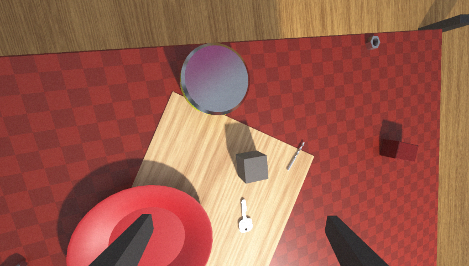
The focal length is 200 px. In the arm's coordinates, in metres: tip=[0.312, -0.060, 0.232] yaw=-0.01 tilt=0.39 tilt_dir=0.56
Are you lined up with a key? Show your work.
Key: at (244, 220)
Where the gripper would land: (195, 149)
Error right in the image: about 0.072 m
Error up in the image: about -0.113 m
Image right, in the arm's axes = (cos(yaw), sin(yaw)) = (cos(-0.01), sin(-0.01)) = (1.000, -0.010)
Image up, in the arm's axes = (-sin(yaw), cos(yaw)) = (0.010, 1.000)
Move = error right * image right + error up * image up = 0.072 * (1.000, -0.010) + (-0.113) * (0.010, 1.000) = (0.071, -0.114) m
Goal = tip + move = (0.312, -0.060) + (0.071, -0.114) = (0.383, -0.174) m
Length of the move = sqrt(0.071^2 + (-0.114)^2) = 0.134 m
Lined up (within 0.02 m)? 0.134 >= 0.02, so no
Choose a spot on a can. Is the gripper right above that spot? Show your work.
Can: at (214, 79)
Where the gripper would land: (195, 149)
Error right in the image: about 0.021 m
Error up in the image: about 0.090 m
Image right, in the arm's axes = (cos(yaw), sin(yaw)) = (cos(-0.01), sin(-0.01)) = (1.000, -0.010)
Image up, in the arm's axes = (-sin(yaw), cos(yaw)) = (0.010, 1.000)
Move = error right * image right + error up * image up = 0.021 * (1.000, -0.010) + 0.090 * (0.010, 1.000) = (0.022, 0.090) m
Goal = tip + move = (0.312, -0.060) + (0.022, 0.090) = (0.334, 0.030) m
Length of the move = sqrt(0.022^2 + 0.090^2) = 0.093 m
Lined up (within 0.02 m)? 0.093 >= 0.02, so no
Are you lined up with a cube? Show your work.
Cube: at (252, 166)
Where the gripper would land: (195, 149)
Error right in the image: about 0.071 m
Error up in the image: about -0.020 m
Image right, in the arm's axes = (cos(yaw), sin(yaw)) = (cos(-0.01), sin(-0.01)) = (1.000, -0.010)
Image up, in the arm's axes = (-sin(yaw), cos(yaw)) = (0.010, 1.000)
Move = error right * image right + error up * image up = 0.071 * (1.000, -0.010) + (-0.020) * (0.010, 1.000) = (0.071, -0.021) m
Goal = tip + move = (0.312, -0.060) + (0.071, -0.021) = (0.383, -0.081) m
Length of the move = sqrt(0.071^2 + (-0.021)^2) = 0.074 m
Lined up (within 0.02 m)? 0.074 >= 0.02, so no
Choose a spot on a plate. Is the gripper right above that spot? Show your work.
Plate: at (169, 237)
Where the gripper would land: (195, 149)
Error right in the image: about -0.038 m
Error up in the image: about -0.117 m
Image right, in the arm's axes = (cos(yaw), sin(yaw)) = (cos(-0.01), sin(-0.01)) = (1.000, -0.010)
Image up, in the arm's axes = (-sin(yaw), cos(yaw)) = (0.010, 1.000)
Move = error right * image right + error up * image up = -0.038 * (1.000, -0.010) + (-0.117) * (0.010, 1.000) = (-0.039, -0.117) m
Goal = tip + move = (0.312, -0.060) + (-0.039, -0.117) = (0.273, -0.177) m
Length of the move = sqrt((-0.039)^2 + (-0.117)^2) = 0.123 m
Lined up (within 0.02 m)? 0.123 >= 0.02, so no
